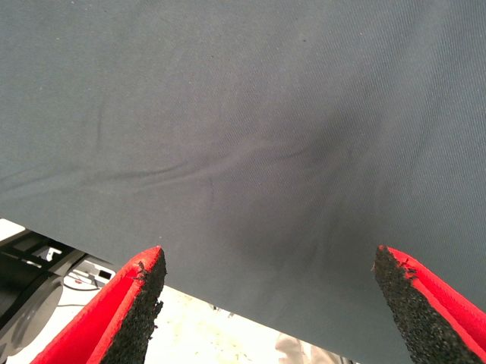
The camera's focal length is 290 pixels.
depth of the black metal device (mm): 474
